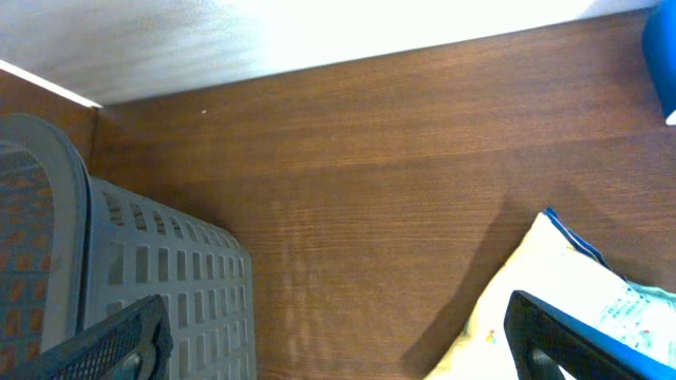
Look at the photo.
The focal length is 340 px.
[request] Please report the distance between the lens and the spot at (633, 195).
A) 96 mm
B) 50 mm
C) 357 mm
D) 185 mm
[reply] C)
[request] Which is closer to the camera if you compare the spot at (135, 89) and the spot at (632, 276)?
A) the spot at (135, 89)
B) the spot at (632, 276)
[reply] B)
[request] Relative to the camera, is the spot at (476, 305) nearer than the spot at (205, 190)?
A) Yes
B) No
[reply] A)
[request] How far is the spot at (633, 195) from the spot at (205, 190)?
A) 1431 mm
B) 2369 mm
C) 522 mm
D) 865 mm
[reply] C)
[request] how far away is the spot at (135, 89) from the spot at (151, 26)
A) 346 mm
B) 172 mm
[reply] B)
